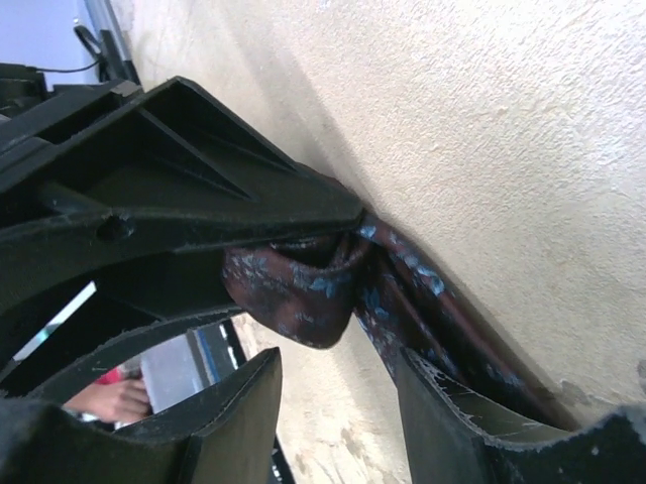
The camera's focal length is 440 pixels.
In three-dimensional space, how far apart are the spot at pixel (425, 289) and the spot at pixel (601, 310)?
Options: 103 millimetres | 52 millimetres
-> 52 millimetres
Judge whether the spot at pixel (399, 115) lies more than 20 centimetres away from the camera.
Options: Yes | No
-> No
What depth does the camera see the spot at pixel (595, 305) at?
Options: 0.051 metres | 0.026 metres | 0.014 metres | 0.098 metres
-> 0.098 metres
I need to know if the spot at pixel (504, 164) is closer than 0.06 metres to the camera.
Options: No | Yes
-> No
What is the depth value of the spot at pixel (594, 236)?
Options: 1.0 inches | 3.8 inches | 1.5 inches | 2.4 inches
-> 3.8 inches
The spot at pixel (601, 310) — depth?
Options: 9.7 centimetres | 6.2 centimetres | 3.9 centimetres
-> 9.7 centimetres
